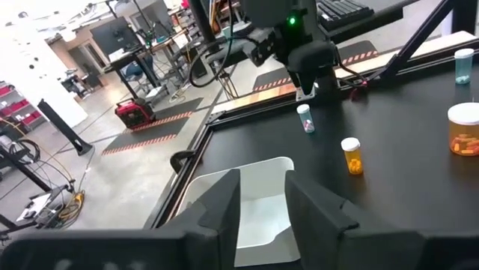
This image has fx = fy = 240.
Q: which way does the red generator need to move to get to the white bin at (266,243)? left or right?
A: right
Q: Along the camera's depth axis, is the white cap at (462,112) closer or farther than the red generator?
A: closer
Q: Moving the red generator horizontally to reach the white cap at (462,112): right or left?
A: right
